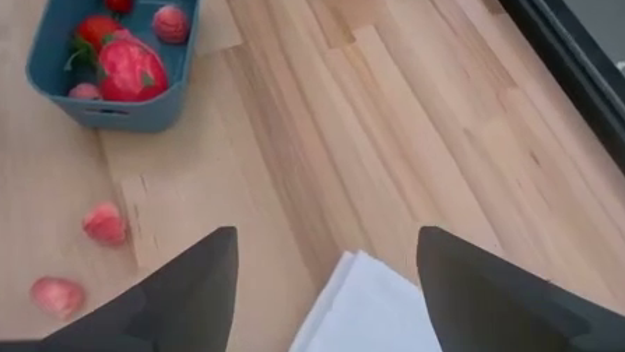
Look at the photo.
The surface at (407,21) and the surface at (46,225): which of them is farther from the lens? I think the surface at (407,21).
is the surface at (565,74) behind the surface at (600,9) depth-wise no
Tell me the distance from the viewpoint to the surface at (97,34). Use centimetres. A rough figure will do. Depth: 34 cm.
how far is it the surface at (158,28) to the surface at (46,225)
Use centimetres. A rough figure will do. Just about 18 cm.
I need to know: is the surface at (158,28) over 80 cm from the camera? no
